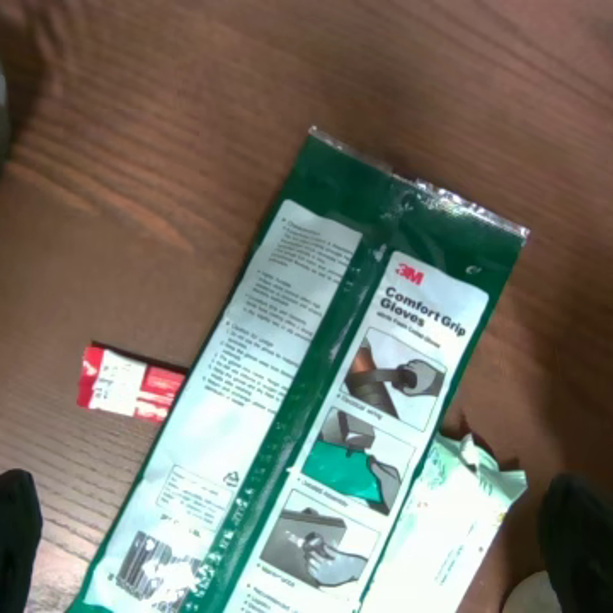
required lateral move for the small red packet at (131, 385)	Left.
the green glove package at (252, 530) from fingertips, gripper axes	Left: 16 millimeters, down: 155 millimeters, forward: 133 millimeters.
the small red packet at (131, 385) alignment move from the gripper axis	Left: 84 millimeters, down: 100 millimeters.
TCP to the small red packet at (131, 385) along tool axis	183 millimeters.
